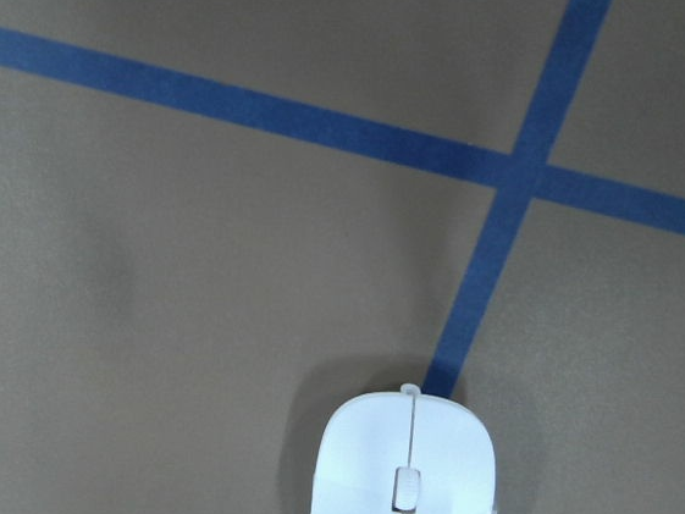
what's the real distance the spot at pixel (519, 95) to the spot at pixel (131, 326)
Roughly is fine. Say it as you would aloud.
five inches
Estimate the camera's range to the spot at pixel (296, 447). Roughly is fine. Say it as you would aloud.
eight inches
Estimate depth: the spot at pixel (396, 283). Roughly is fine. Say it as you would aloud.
seven inches
